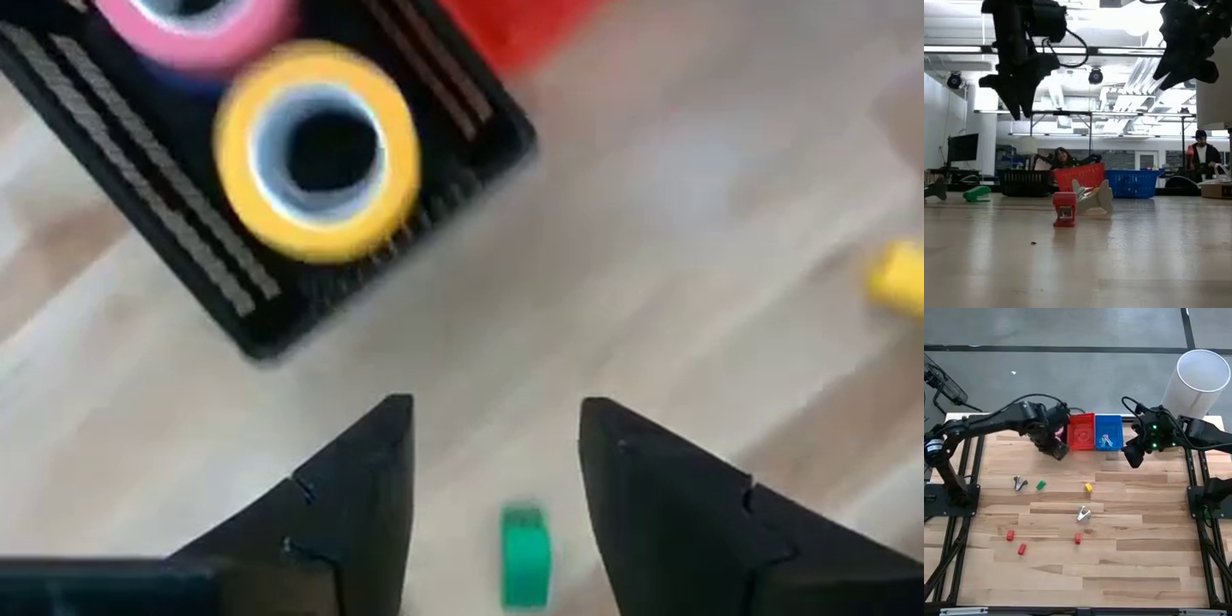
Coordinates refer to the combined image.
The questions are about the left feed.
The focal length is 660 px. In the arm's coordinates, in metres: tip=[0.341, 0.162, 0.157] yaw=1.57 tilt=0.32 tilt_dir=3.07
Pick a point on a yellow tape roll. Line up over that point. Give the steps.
Yellow tape roll: pixel (319, 151)
Where the gripper would land: (456, 359)
Gap right in the image ~ -0.050 m
Gap up in the image ~ 0.076 m
Image right, in the arm's axes = (cos(yaw), sin(yaw)) = (cos(1.57), sin(1.57)) = (0.001, 1.000)
Image up, in the arm's axes = (-sin(yaw), cos(yaw)) = (-1.000, 0.001)
Move = gap right * image right + gap up * image up = -0.050 * (0.001, 1.000) + 0.076 * (-1.000, 0.001) = (-0.076, -0.050) m
Goal = tip + move = (0.341, 0.162) + (-0.076, -0.050) = (0.265, 0.112) m
Length of the move = sqrt((-0.076)**2 + (-0.050)**2) = 0.091 m
Lined up before moving (within 0.02 m)? 0.091 >= 0.02, so no
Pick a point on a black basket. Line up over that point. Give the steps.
Black basket: pixel (219, 276)
Where the gripper would land: (456, 359)
Gap right in the image ~ -0.079 m
Gap up in the image ~ 0.031 m
Image right, in the arm's axes = (cos(yaw), sin(yaw)) = (cos(1.57), sin(1.57)) = (0.001, 1.000)
Image up, in the arm's axes = (-sin(yaw), cos(yaw)) = (-1.000, 0.001)
Move = gap right * image right + gap up * image up = -0.079 * (0.001, 1.000) + 0.031 * (-1.000, 0.001) = (-0.031, -0.079) m
Goal = tip + move = (0.341, 0.162) + (-0.031, -0.079) = (0.310, 0.083) m
Length of the move = sqrt((-0.031)**2 + (-0.079)**2) = 0.085 m
Lined up before moving (within 0.02 m)? 0.085 >= 0.02, so no
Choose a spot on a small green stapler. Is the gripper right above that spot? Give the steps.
Small green stapler: pixel (525, 558)
Where the gripper would land: (456, 359)
Gap right in the image ~ 0.026 m
Gap up in the image ~ -0.075 m
Image right, in the arm's axes = (cos(yaw), sin(yaw)) = (cos(1.57), sin(1.57)) = (0.001, 1.000)
Image up, in the arm's axes = (-sin(yaw), cos(yaw)) = (-1.000, 0.001)
Move = gap right * image right + gap up * image up = 0.026 * (0.001, 1.000) + (-0.075) * (-1.000, 0.001) = (0.075, 0.026) m
Goal = tip + move = (0.341, 0.162) + (0.075, 0.026) = (0.416, 0.188) m
Length of the move = sqrt(0.075**2 + 0.026**2) = 0.079 m
Lined up (within 0.02 m)? 0.079 >= 0.02, so no
